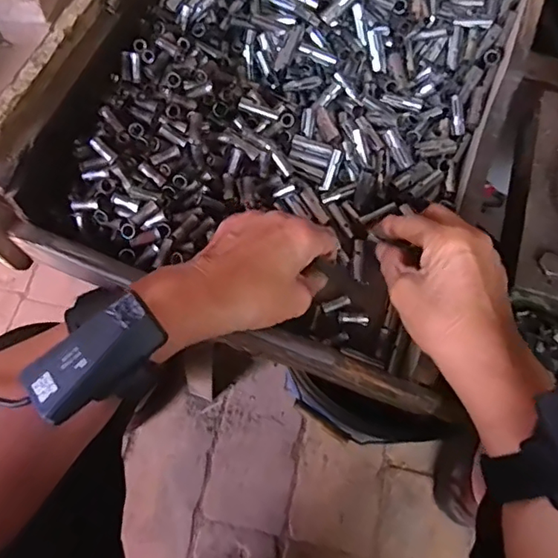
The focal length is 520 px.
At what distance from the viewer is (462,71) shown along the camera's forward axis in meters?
0.493

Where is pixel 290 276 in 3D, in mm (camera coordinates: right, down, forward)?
(7, -3, 341)

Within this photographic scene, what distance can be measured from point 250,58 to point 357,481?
1.896 feet

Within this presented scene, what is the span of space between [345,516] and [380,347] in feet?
1.332

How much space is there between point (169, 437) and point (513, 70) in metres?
0.640

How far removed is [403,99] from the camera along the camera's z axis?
482 millimetres

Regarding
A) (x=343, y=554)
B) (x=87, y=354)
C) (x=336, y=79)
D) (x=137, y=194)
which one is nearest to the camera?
(x=87, y=354)

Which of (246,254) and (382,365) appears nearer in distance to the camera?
(246,254)

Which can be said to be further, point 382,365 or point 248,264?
point 382,365

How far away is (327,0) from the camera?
1.564 feet

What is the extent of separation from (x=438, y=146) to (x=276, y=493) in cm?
53.0

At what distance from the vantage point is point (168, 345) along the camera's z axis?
0.316 meters

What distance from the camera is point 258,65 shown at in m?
0.478

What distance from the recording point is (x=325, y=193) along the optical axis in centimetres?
47.6

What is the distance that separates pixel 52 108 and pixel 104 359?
215 millimetres

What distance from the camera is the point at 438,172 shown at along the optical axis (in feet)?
1.527

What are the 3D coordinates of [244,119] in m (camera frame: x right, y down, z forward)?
(-0.031, -0.145, 0.461)

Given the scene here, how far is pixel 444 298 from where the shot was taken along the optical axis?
334 mm

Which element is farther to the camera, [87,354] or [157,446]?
[157,446]

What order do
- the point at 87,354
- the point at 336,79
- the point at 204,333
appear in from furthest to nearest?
the point at 336,79 > the point at 204,333 > the point at 87,354

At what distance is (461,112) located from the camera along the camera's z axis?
48.3cm

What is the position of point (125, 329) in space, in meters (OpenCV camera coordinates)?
(-0.075, 0.024, 0.255)

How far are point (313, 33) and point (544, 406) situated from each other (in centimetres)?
38.2
